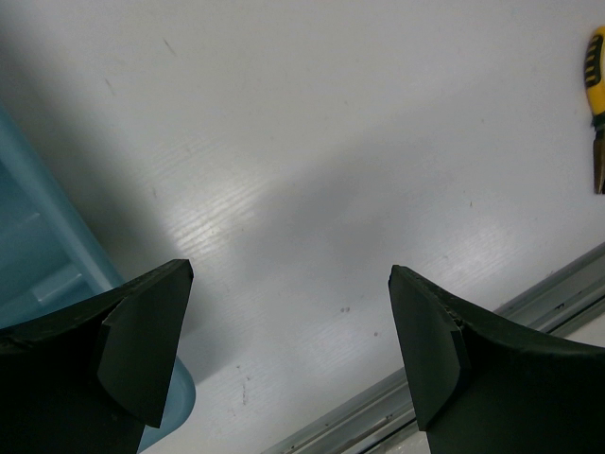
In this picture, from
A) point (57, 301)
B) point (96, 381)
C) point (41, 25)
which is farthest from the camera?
point (41, 25)

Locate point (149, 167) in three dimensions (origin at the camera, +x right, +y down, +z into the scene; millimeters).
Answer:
(-140, -57, 339)

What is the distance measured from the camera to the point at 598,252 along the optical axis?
1.279ft

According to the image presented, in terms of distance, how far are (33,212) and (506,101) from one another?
451 millimetres

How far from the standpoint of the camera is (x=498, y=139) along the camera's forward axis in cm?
37.1

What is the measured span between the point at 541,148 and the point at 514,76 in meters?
0.077

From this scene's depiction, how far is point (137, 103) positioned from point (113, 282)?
6.76 inches

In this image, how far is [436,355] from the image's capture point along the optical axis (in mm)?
95

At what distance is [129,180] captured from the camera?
1.107 ft

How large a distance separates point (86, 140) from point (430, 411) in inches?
13.84

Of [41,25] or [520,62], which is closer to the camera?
[41,25]

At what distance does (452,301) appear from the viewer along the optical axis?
0.100 metres

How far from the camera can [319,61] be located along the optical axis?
34.9 centimetres

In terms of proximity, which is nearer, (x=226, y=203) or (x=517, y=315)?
(x=226, y=203)

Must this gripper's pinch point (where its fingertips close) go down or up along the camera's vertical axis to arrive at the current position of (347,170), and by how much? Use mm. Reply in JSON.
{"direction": "up", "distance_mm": 74}

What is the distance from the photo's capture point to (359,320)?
367 millimetres

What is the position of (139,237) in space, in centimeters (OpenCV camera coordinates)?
(-15.0, 0.7, 34.1)

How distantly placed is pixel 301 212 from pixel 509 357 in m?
0.298

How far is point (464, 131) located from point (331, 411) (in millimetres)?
309

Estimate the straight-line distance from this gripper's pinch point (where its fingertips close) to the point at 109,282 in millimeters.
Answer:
164

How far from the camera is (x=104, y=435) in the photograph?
0.088m

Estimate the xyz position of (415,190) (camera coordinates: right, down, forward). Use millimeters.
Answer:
(111, -39, 365)

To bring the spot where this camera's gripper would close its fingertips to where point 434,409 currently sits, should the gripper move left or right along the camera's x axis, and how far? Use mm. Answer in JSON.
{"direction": "right", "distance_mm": 41}

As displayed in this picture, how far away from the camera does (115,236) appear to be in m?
0.339

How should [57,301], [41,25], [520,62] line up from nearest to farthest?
[57,301] → [41,25] → [520,62]

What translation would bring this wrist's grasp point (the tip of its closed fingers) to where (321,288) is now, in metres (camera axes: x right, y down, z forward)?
(0.025, 0.040, 0.212)

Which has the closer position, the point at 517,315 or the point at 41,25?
the point at 41,25
